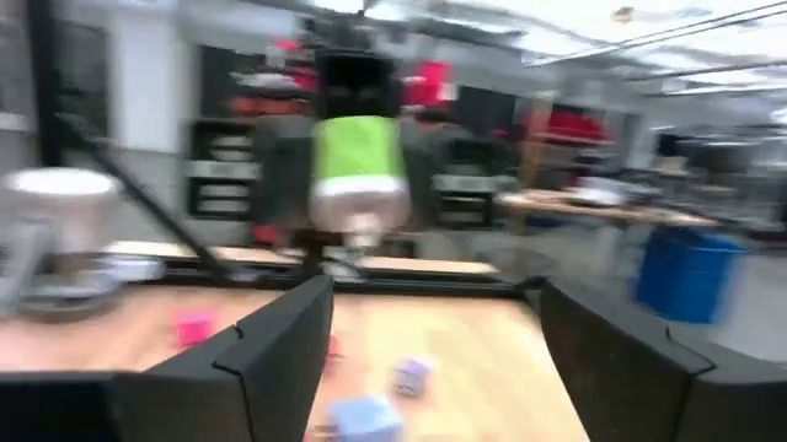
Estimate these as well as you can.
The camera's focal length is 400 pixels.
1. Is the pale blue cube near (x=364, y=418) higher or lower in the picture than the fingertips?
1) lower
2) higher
1
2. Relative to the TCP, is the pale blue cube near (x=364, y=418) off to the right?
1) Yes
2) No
2
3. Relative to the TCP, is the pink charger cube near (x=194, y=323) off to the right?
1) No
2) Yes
1
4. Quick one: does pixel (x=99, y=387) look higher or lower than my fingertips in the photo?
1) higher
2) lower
2
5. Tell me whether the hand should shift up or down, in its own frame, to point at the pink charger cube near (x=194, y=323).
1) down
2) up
1
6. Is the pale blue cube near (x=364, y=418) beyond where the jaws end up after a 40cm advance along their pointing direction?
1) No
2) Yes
1
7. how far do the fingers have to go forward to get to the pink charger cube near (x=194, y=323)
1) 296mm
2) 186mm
1
